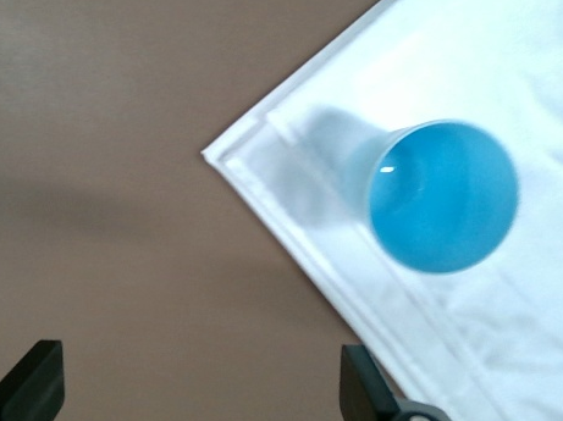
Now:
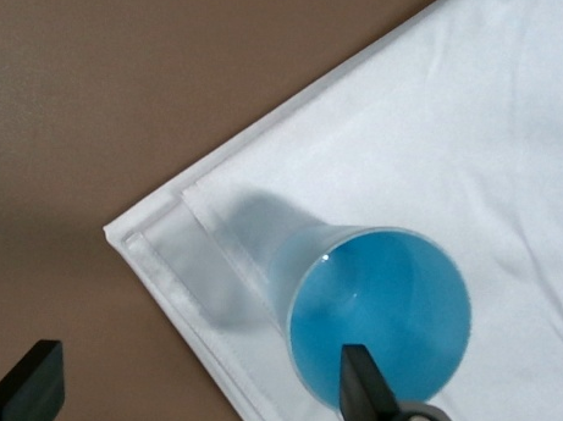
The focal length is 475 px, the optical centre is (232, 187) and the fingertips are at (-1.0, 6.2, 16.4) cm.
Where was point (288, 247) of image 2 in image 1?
[358, 153]
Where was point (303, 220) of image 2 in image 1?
[369, 130]
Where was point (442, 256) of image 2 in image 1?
[492, 143]
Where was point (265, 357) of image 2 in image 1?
[345, 248]
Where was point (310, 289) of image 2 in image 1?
[381, 189]
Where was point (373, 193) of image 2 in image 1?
[430, 101]
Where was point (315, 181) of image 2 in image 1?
[379, 94]
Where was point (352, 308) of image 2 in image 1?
[418, 200]
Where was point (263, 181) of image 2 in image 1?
[333, 99]
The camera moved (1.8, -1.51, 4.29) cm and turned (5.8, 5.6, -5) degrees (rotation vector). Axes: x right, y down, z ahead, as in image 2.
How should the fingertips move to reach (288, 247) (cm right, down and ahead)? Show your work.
Match in image 1: (358, 153)
Lens distortion: small
With the camera's turn undone = (358, 153) rotated by (-5.8, -5.6, 5) degrees = (310, 210)
Shift in y = 210 − 247 = -37 px
Pixels from centre = 210 − 187 = 23 px
Depth = (focal length × move down − pixels from centre × move ahead) ÷ shift = (475 × (-1.51) − 23 × 4.29) ÷ (-37) = (-717.25 − 98.67) ÷ (-37) = -815.92 ÷ (-37) = 22.1 cm
Right of the camera = (x − centre x) × depth ÷ focal length = (288 − 232) × 22.1 ÷ 475 = 2.6 cm
Down from the camera = (y − centre y) × depth ÷ focal length = (247 − 187) × 22.1 ÷ 475 = 2.8 cm
From the fingertips = (right, down, depth) − fingertips = (2.6, 2.8, 22.1) − (-1.0, 6.2, 16.4) = (3.6, -3.4, 5.7) cm
If I closed now, would that point be between the fingertips? no
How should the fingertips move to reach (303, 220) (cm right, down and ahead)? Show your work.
Match in image 1: (369, 130)
Lens distortion: small
With the camera's turn undone = (369, 130) rotated by (-5.8, -5.6, 5) degrees = (322, 189)
Shift in y = 189 − 220 = -31 px
Pixels from centre = 189 − 187 = 2 px
Depth = (focal length × move down − pixels from centre × move ahead) ÷ shift = (475 × (-1.51) − 2 × 4.29) ÷ (-31) = (-717.25 − 8.58) ÷ (-31) = -725.83 ÷ (-31) = 23.4 cm
Right of the camera = (x − centre x) × depth ÷ focal length = (303 − 232) × 23.4 ÷ 475 = 3.5 cm
Down from the camera = (y − centre y) × depth ÷ focal length = (220 − 187) × 23.4 ÷ 475 = 1.6 cm
From the fingertips = (right, down, depth) − fingertips = (3.5, 1.6, 23.4) − (-1.0, 6.2, 16.4) = (4.5, -4.6, 7.0) cm
If I closed now, would that point be between the fingertips? no
